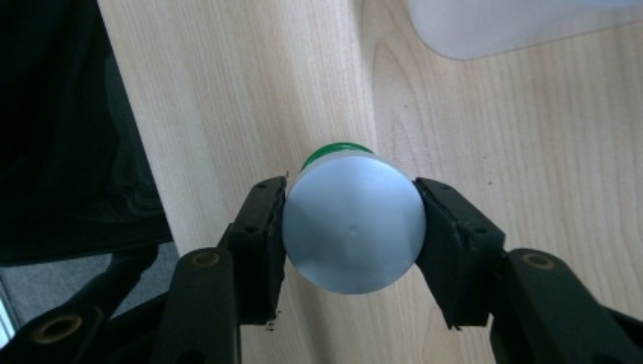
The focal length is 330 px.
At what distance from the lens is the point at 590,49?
0.165 metres

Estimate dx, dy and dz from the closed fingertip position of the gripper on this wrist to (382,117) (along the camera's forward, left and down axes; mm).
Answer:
(59, -23, -40)

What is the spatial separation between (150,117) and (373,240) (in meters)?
0.143

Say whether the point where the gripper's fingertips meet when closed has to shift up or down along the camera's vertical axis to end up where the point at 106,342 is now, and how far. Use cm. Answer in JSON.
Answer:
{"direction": "down", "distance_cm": 2.2}

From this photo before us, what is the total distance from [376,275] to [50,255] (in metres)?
0.382

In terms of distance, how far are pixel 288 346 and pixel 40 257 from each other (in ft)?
0.984

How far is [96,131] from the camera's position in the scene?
25.7 centimetres

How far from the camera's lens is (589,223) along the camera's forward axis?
0.587 ft

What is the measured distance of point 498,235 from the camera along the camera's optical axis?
0.070 metres

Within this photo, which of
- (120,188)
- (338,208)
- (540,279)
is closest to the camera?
(540,279)

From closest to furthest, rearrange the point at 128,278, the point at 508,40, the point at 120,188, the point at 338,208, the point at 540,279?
the point at 540,279
the point at 338,208
the point at 508,40
the point at 120,188
the point at 128,278

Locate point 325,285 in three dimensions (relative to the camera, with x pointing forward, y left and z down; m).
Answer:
(0.092, -0.001, 0.029)

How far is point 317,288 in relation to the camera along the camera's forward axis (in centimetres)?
18.6

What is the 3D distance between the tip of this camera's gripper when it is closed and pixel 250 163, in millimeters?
81

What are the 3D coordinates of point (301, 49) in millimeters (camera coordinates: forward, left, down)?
(167, 10, -67)

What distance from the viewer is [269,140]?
6.86 inches

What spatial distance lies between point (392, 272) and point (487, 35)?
137mm

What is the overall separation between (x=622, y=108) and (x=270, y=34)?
18.5 centimetres

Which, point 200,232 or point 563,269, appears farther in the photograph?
point 200,232

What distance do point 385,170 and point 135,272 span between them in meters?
0.472

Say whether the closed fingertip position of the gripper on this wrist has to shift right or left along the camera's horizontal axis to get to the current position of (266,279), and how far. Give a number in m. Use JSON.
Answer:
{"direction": "left", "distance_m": 0.021}

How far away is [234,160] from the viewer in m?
0.176

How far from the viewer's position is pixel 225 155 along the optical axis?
176mm

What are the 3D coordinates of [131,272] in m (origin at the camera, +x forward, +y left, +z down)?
(0.446, 0.258, 0.123)

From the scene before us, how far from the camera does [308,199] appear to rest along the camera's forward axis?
0.088m

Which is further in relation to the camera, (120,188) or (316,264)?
(120,188)

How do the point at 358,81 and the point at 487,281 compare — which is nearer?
the point at 487,281
